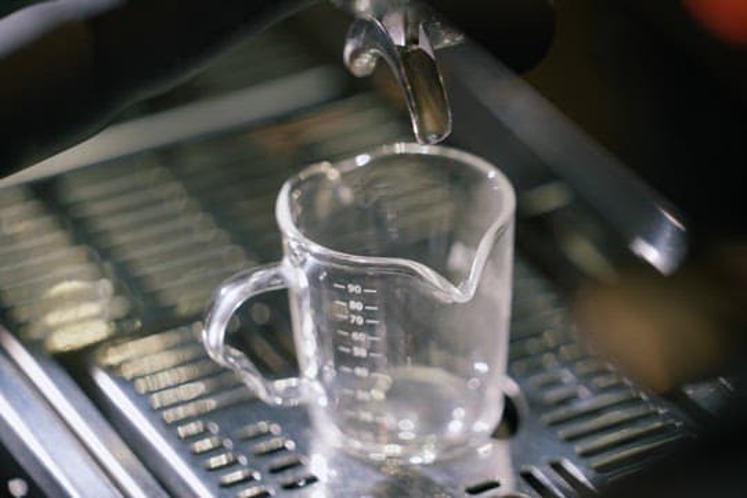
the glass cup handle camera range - 68 cm
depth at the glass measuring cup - 67 cm
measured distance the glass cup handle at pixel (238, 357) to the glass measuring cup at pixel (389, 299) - 4 cm
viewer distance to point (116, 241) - 75 cm
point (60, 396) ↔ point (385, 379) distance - 8 cm
